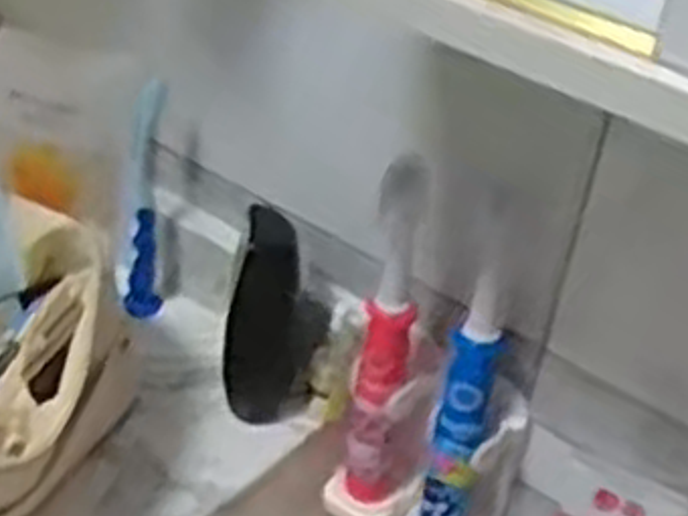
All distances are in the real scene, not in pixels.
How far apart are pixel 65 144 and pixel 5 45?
6.1 centimetres

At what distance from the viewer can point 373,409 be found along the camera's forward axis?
2.097 feet

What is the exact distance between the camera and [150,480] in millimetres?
620

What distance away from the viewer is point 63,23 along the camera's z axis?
2.208 feet

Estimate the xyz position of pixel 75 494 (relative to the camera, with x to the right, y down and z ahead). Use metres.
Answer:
(-0.125, 0.111, 0.607)

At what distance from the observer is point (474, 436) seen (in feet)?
2.017

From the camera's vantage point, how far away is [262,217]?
0.614 metres

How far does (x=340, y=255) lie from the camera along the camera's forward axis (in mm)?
665

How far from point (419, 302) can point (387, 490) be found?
10.9cm

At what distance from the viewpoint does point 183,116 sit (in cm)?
66.2

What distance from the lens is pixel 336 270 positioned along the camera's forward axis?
66.7 centimetres

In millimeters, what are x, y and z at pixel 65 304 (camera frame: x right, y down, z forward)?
(-122, 20, 575)

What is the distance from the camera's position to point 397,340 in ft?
2.011

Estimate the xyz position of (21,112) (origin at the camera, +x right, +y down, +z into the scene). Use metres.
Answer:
(-0.165, -0.075, 0.674)

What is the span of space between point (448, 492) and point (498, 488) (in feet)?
0.104
